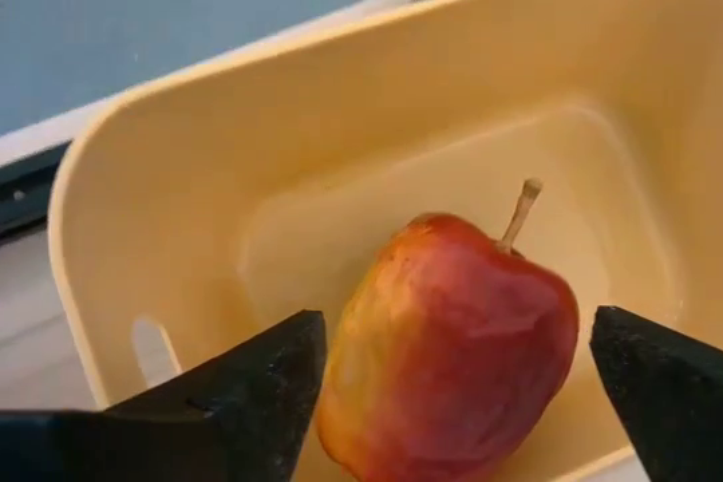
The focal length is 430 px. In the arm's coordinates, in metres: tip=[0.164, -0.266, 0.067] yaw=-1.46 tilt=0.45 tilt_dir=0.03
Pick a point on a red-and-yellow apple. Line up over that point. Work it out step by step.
Red-and-yellow apple: at (447, 351)
Going straight down, the gripper lands at: (462, 315)
Error right in the image ≈ -0.004 m
Error up in the image ≈ -0.010 m
Image right, in the arm's axes = (cos(yaw), sin(yaw)) = (cos(-1.46), sin(-1.46)) = (0.111, -0.994)
Image up, in the arm's axes = (-sin(yaw), cos(yaw)) = (0.994, 0.111)
Move = error right × image right + error up × image up = -0.004 × (0.111, -0.994) + (-0.010) × (0.994, 0.111) = (-0.010, 0.003) m
New position = tip + move = (0.164, -0.266) + (-0.010, 0.003) = (0.154, -0.263) m
Distance to move = √((-0.010)² + 0.003²) = 0.010 m
Lined up before moving (within 0.02 m)? 0.010 < 0.02, so yes
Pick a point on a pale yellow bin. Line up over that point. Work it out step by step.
Pale yellow bin: at (334, 149)
Going straight down, the gripper lands at: (462, 315)
Error right in the image ≈ -0.043 m
Error up in the image ≈ 0.058 m
Image right, in the arm's axes = (cos(yaw), sin(yaw)) = (cos(-1.46), sin(-1.46)) = (0.111, -0.994)
Image up, in the arm's axes = (-sin(yaw), cos(yaw)) = (0.994, 0.111)
Move = error right × image right + error up × image up = -0.043 × (0.111, -0.994) + 0.058 × (0.994, 0.111) = (0.053, 0.049) m
New position = tip + move = (0.164, -0.266) + (0.053, 0.049) = (0.217, -0.217) m
Distance to move = √(0.053² + 0.049²) = 0.072 m
Lined up before moving (within 0.02 m)? 0.072 ≥ 0.02, so no
